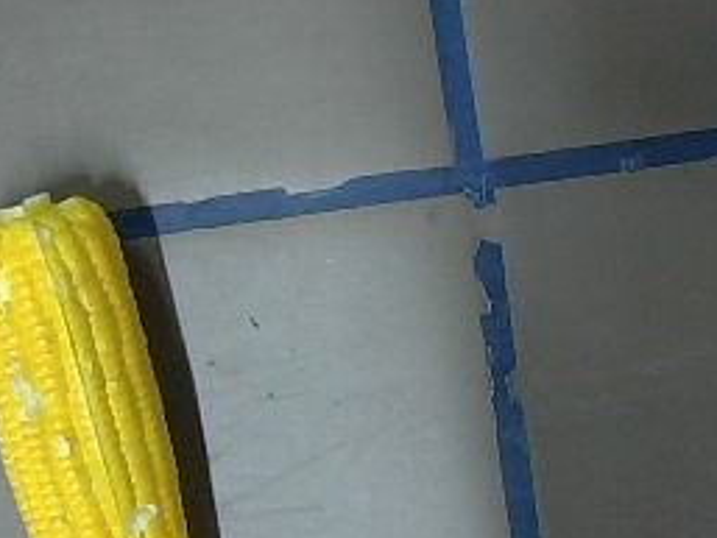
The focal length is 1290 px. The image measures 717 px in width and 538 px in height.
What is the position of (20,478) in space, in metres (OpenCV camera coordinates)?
(-0.103, 0.063, 0.415)

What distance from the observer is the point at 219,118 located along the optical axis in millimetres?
430

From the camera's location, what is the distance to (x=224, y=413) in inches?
17.67

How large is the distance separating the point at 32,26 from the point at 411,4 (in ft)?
0.410

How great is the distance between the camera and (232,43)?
425 millimetres

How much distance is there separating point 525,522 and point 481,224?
0.104m

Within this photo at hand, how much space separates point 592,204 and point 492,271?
0.132 ft

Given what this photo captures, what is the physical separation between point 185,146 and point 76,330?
7.2 centimetres

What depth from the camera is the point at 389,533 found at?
0.451 m

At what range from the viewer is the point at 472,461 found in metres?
0.444

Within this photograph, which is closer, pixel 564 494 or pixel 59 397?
pixel 59 397

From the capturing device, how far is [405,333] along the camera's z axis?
43.8cm

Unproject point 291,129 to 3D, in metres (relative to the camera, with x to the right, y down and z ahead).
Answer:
(-0.022, -0.046, 0.429)

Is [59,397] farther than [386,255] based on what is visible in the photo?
No

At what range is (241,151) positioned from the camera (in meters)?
0.432

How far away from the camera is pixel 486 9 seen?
0.416 metres

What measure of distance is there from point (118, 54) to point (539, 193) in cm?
14.7

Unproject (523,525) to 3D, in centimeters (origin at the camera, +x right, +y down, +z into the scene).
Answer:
(5.6, 8.7, 44.7)

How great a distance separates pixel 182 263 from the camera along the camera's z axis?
441 millimetres

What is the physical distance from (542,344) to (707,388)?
0.189 ft
